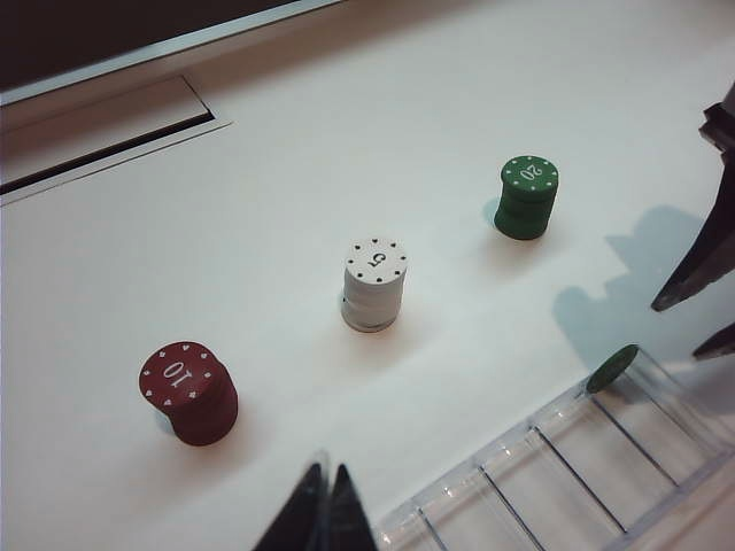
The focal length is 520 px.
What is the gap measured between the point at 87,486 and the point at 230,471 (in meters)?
0.08

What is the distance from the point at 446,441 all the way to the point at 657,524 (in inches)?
4.51

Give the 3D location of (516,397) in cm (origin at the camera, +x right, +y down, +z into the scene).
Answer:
(8.4, 7.3, 31.6)

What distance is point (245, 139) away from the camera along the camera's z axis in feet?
1.56

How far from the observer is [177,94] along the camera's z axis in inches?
20.40

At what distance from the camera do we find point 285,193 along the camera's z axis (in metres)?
0.43

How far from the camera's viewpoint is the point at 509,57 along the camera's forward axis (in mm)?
560

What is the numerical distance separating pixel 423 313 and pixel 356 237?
8.6 cm

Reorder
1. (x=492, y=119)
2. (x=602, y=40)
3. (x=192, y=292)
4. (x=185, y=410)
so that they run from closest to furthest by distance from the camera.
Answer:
(x=185, y=410)
(x=192, y=292)
(x=492, y=119)
(x=602, y=40)

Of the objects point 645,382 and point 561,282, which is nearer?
point 645,382

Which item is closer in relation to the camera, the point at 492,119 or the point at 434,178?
the point at 434,178

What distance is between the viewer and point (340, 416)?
30.9 centimetres

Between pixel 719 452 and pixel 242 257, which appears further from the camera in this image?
pixel 242 257

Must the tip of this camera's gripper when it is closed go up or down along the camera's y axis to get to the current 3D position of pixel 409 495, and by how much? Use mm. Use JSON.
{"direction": "down", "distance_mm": 79}

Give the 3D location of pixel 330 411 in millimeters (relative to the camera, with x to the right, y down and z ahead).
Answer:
(-28, 80, 311)

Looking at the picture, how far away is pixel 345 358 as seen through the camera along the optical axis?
333 millimetres

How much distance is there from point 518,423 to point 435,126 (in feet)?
0.95

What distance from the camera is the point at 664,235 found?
1.309 ft

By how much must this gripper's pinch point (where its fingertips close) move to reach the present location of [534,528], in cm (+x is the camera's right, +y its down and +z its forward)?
(9.0, 9.2, 17.5)

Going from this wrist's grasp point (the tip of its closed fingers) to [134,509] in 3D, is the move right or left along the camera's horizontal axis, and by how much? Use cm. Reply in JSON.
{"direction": "left", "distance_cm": 11.9}

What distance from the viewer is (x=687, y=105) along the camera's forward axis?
1.660 feet

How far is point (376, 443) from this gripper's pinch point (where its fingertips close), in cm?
21.2

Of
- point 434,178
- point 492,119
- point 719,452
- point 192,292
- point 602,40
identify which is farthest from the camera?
point 602,40

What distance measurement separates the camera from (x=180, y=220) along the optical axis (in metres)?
0.41

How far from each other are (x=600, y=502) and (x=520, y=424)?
0.06m

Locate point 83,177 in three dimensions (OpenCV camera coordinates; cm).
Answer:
(-24.8, -8.4, 44.2)

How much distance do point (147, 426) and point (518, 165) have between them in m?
0.29
